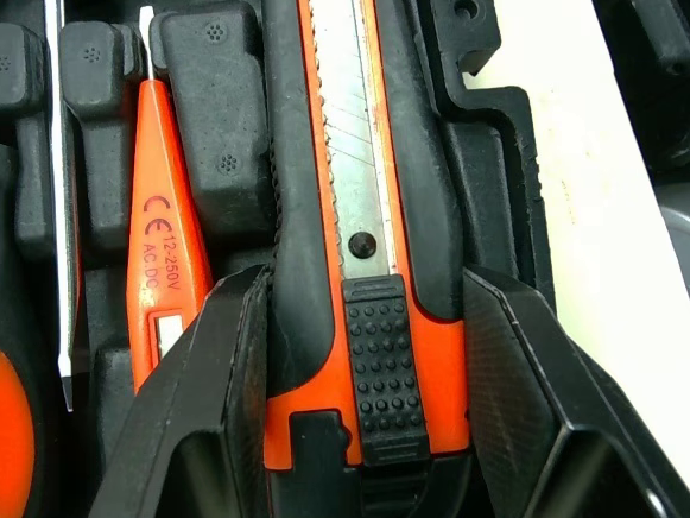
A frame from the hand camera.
Question: Taking 5 centimetres as the threshold, is the orange utility knife located at (365,218) beyond it from the camera?
Answer: Yes

Question: Give me the direct distance from the orange utility knife located at (365,218) to the surface at (328,171). Spell it out.
Answer: One centimetre

Question: Please estimate how far the surface at (335,152) lies from the surface at (46,510). Spell it out.
Answer: Nine centimetres

Question: What's the distance from my viewpoint to the surface at (336,174)? Spell it out.
Answer: Nine centimetres

Question: If I'm looking through this camera, how far away is the surface at (384,503)? Spell it out.
Answer: Eight centimetres

Question: Can you tell how far the surface at (436,182) is from the camera? Spell it out.
Answer: Nine centimetres

